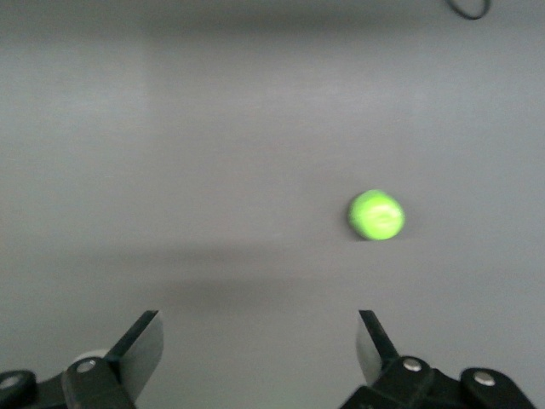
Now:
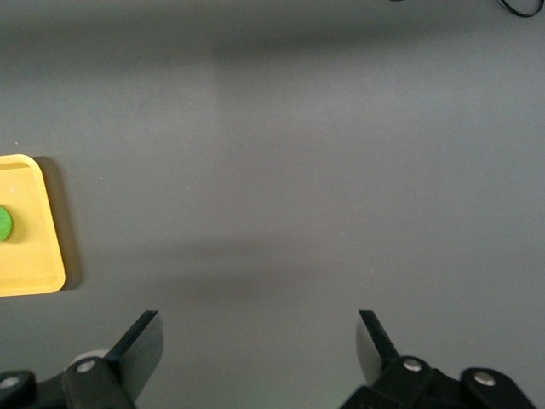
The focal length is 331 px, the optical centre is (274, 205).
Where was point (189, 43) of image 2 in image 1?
[117, 15]
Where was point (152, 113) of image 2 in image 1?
[72, 90]
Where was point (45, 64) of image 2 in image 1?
out of view
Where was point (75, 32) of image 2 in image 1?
out of view
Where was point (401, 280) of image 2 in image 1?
[337, 289]
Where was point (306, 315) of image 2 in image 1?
[234, 323]
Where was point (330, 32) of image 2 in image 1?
[271, 17]
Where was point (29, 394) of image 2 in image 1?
on the gripper
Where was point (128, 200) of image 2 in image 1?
[42, 186]
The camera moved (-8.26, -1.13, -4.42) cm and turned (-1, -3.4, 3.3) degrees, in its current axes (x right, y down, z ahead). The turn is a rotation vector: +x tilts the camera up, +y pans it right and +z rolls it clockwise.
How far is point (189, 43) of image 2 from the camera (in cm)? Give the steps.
Match in image 1: (117, 15)
Lens distortion: small
Corrected for the turn = (117, 15) rotated by (1, 3.4, -3.3) degrees = (128, 21)
Shift in x = 128 − 189 = -61 px
Pixels from centre = 128 − 274 = -146 px
Depth = (focal length × move right − pixels from centre × move ahead) / shift = (331 × (-8.26) − (-146) × (-4.42)) / (-61) = (-2734.06 − 645.32) / (-61) = -3379.38 / (-61) = 55.4 cm
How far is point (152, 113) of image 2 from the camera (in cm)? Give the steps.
Match in image 1: (72, 90)
Lens distortion: small
Corrected for the turn = (72, 90) rotated by (1, 3.4, -3.3) degrees = (91, 98)
Shift in x = 91 − 152 = -61 px
Pixels from centre = 91 − 274 = -183 px
Depth = (focal length × move right − pixels from centre × move ahead) / shift = (331 × (-8.26) − (-183) × (-4.42)) / (-61) = (-2734.06 − 808.86) / (-61) = -3542.92 / (-61) = 58.1 cm
